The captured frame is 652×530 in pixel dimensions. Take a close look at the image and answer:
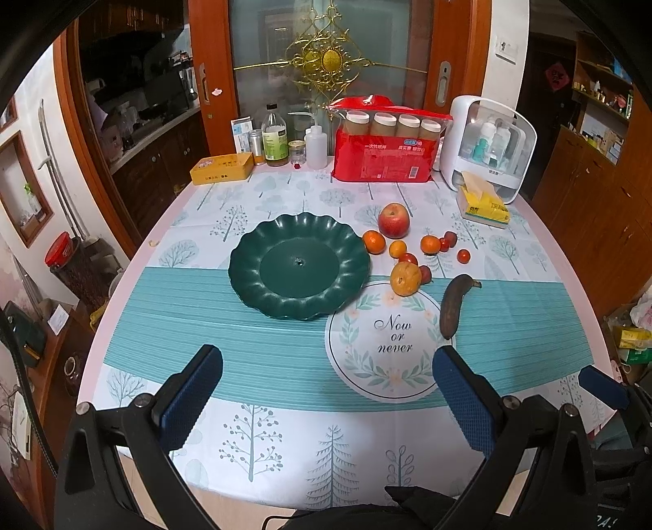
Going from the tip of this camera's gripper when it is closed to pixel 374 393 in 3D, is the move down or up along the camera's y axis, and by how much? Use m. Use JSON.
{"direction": "down", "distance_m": 0.120}

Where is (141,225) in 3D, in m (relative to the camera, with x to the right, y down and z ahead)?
(-1.115, -0.310, 1.201)

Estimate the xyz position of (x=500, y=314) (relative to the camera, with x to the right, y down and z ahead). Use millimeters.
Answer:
(323, 70, 375)

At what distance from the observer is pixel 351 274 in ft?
1.365

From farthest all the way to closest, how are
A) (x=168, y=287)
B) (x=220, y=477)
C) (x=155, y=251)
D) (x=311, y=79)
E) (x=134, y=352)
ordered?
(x=311, y=79), (x=155, y=251), (x=168, y=287), (x=134, y=352), (x=220, y=477)

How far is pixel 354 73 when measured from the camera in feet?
1.857

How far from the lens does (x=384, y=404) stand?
29.2 centimetres

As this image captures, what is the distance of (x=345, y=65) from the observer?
545 mm

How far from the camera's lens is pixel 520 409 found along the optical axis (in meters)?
0.056

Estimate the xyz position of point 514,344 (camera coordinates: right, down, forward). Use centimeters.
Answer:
(33.1, 11.9, 33.4)

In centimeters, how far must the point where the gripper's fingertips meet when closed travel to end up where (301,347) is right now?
22.9

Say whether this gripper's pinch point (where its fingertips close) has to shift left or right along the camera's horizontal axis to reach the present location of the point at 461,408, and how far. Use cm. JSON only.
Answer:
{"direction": "right", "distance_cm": 5.4}

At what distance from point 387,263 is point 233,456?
40.0 centimetres

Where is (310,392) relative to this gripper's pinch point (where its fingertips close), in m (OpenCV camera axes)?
(-0.019, 0.117, 0.174)

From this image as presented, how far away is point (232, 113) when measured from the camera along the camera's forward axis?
2.126ft

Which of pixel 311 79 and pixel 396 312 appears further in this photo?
pixel 311 79

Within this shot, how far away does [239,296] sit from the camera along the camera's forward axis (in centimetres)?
36.7

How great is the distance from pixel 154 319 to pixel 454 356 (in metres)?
0.449

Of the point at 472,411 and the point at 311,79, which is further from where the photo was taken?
the point at 311,79

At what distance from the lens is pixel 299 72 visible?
0.574 meters

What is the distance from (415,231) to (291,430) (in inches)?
17.69

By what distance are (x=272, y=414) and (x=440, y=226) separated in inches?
19.95

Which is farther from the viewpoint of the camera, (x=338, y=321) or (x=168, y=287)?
(x=168, y=287)

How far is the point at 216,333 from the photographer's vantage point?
356 millimetres

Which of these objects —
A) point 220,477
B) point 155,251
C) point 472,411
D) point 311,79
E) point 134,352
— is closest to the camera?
point 472,411

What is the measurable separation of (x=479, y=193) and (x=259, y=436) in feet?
2.192

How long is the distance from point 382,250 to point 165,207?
1641 mm
